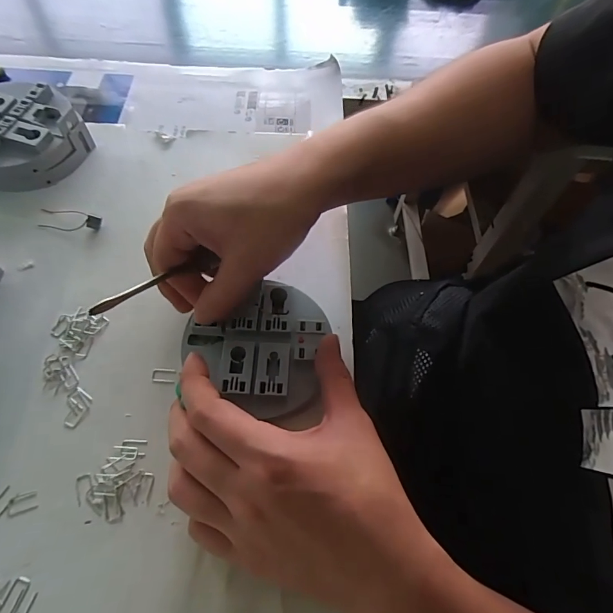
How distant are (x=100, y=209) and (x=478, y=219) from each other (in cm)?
59.9

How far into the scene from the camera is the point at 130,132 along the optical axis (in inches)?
15.49

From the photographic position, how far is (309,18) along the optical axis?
98.4cm

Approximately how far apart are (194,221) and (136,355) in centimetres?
11.5

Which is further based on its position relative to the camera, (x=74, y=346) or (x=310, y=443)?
(x=74, y=346)

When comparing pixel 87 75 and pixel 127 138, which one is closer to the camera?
pixel 127 138

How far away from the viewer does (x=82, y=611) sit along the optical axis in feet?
0.719

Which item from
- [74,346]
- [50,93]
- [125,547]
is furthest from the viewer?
[50,93]

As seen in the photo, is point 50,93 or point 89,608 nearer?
point 89,608

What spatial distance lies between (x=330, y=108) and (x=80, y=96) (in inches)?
10.01

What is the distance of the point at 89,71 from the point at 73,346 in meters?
0.323

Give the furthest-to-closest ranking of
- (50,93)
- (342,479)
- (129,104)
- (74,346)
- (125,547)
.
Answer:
(129,104) → (50,93) → (74,346) → (125,547) → (342,479)

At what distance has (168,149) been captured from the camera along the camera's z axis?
385 millimetres

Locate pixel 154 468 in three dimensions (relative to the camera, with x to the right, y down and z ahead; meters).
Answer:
(-0.094, 0.100, 0.253)

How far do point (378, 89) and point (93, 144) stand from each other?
0.977ft

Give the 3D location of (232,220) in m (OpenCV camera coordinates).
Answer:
(-0.042, -0.048, 0.230)

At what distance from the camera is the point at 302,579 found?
206mm

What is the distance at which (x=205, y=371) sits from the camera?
0.769ft

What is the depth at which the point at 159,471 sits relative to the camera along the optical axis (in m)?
0.253

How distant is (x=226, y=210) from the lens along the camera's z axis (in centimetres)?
22.8

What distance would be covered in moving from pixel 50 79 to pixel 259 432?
1.473ft

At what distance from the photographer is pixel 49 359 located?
11.11 inches

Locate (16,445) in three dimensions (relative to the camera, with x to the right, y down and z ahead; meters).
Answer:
(-0.180, 0.086, 0.254)
